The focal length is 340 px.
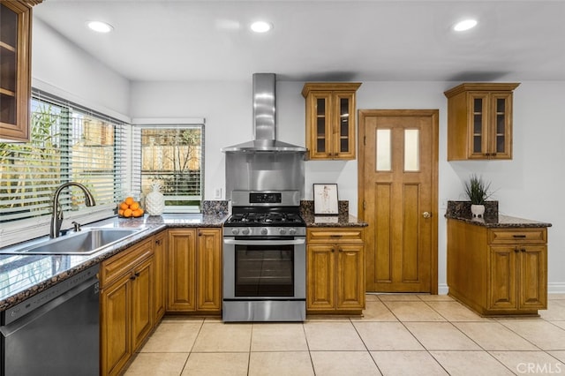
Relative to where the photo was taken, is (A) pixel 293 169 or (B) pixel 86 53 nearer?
(B) pixel 86 53

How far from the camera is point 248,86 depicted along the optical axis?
12.8ft

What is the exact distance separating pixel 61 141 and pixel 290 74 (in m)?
2.24

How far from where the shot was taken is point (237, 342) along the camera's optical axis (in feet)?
9.05

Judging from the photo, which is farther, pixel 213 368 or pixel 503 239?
pixel 503 239

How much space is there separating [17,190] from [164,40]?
155 cm

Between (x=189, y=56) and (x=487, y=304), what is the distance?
11.9 ft

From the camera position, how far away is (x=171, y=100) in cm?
391

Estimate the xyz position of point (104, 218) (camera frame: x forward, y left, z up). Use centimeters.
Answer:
(334, 176, -30)

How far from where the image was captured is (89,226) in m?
2.88

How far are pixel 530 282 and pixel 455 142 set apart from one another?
157cm

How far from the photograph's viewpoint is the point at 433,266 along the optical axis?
12.8ft

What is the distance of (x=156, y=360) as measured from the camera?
2459 mm

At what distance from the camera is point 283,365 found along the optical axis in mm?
2398

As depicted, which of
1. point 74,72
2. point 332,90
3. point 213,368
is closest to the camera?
point 213,368

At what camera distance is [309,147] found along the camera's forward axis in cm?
356

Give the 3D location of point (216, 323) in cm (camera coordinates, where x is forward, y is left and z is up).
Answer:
(311, 61, -125)

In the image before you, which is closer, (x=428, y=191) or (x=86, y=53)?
(x=86, y=53)

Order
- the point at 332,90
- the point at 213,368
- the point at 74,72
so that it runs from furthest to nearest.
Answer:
the point at 332,90
the point at 74,72
the point at 213,368

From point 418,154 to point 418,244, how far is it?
1.04 meters

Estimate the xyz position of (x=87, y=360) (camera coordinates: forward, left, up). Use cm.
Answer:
(179, 103, -92)

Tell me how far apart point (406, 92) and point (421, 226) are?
1.57 m

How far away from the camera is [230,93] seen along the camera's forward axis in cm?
392
